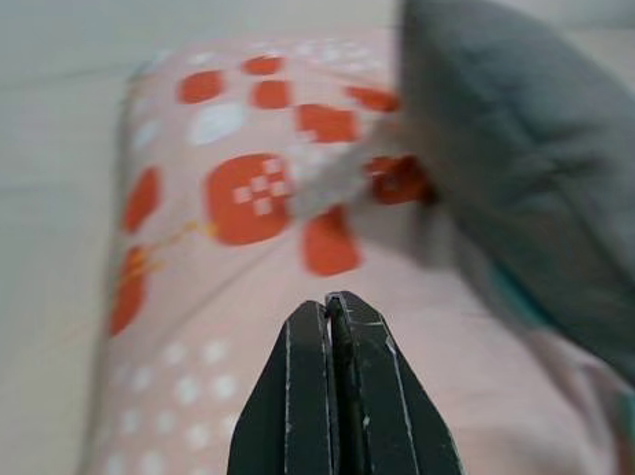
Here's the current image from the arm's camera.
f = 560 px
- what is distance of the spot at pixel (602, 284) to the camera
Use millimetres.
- About 290 mm.
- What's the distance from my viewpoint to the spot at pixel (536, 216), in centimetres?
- It's 29.3 cm away.
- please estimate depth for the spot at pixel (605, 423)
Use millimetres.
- Roughly 313 mm from the viewpoint.
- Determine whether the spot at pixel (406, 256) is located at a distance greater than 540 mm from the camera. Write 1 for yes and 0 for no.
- 0
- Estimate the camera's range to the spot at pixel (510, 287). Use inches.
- Depth: 13.4 in.
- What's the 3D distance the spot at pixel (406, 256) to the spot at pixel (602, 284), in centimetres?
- Approximately 11.1 cm.
